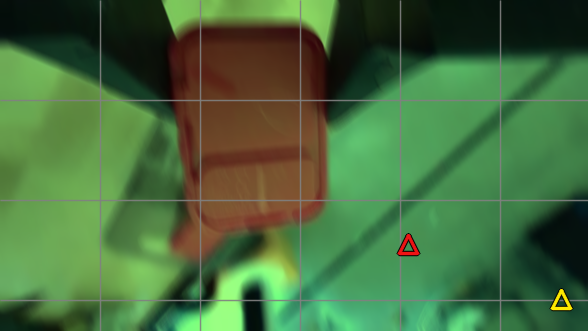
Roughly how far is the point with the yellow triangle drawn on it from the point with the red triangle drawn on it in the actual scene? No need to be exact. Around 126 cm
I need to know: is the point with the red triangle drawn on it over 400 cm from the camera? No
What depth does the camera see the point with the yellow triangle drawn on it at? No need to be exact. Around 215 cm
